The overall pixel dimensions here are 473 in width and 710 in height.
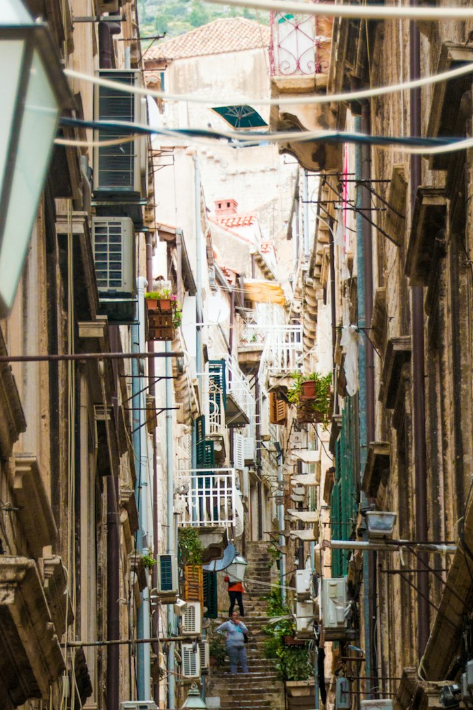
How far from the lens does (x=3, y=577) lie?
7406mm

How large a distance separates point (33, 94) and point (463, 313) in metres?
7.50

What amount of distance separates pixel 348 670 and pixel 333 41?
34.3 feet

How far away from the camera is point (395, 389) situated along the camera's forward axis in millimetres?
16753

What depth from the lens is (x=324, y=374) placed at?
128ft

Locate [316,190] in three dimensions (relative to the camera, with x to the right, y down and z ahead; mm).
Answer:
(2035, -4169, 40953)

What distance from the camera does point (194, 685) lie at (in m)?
41.0

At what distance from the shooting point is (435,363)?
13.4m

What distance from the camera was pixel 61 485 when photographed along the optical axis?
43.6ft

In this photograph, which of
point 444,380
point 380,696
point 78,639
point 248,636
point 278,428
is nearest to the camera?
point 444,380

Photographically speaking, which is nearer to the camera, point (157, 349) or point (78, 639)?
point (78, 639)

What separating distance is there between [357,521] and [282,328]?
36.6 metres

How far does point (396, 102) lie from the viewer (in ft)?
54.0

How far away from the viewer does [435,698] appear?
11.2 meters

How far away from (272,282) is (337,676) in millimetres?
45043

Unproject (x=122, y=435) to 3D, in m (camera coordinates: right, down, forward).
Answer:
(-1.53, 1.08, 21.58)

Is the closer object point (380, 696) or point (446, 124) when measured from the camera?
point (446, 124)

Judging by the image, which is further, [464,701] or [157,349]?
[157,349]

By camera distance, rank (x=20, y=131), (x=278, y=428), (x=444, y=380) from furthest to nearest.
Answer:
(x=278, y=428)
(x=444, y=380)
(x=20, y=131)

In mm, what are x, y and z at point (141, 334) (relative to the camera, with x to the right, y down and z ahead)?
(-1579, -340, 26746)

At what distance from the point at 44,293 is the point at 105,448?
6334mm

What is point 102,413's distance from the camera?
17.6 meters

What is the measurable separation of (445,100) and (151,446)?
23.1 metres
